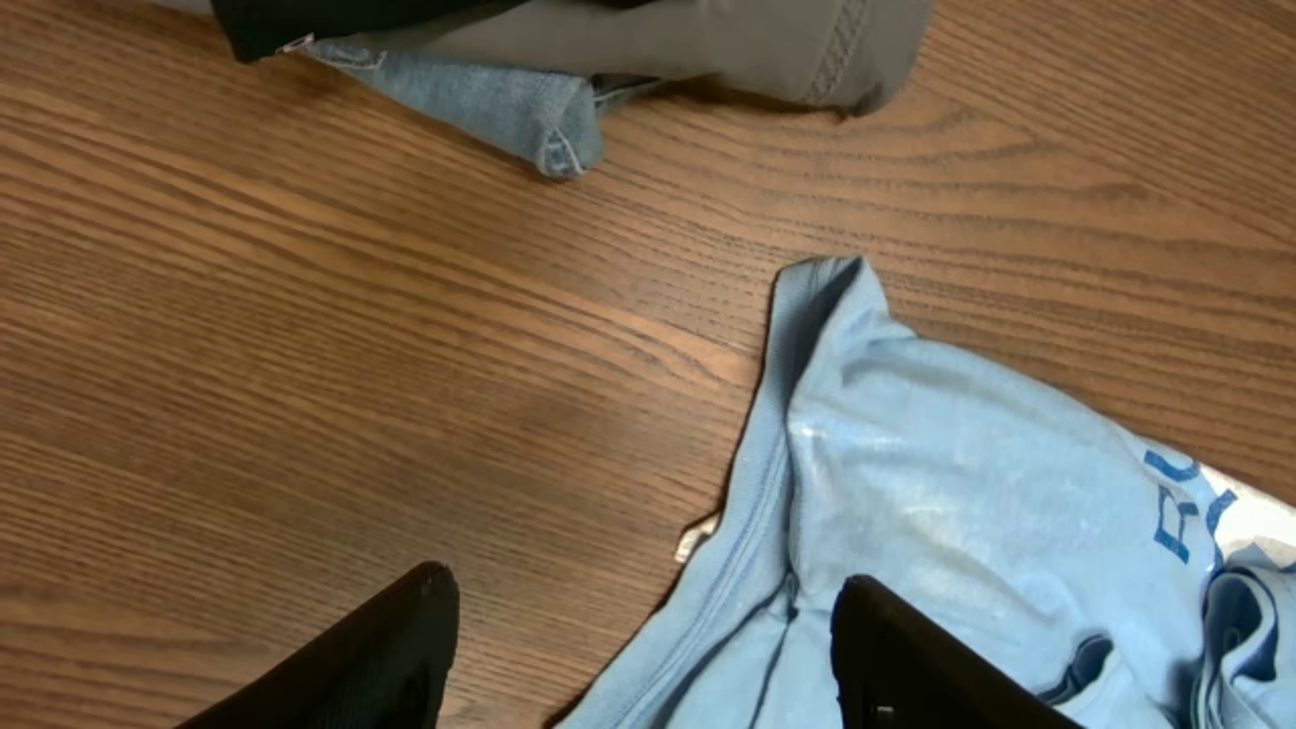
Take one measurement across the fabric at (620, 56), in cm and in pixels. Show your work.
True size ~ 15.1 cm
Edges: (448, 56), (914, 56)
Size in the image = 914 - 448 = 466 px
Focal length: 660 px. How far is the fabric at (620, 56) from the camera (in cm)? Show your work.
Distance = focal length * true size / size in the image = 660 * 15.1 / 466 = 21.4 cm
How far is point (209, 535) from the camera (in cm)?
23.7
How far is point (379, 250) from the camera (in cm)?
23.7
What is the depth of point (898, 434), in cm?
24.9
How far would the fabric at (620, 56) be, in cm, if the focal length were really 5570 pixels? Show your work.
Distance = focal length * true size / size in the image = 5570 * 15.1 / 466 = 180.5 cm
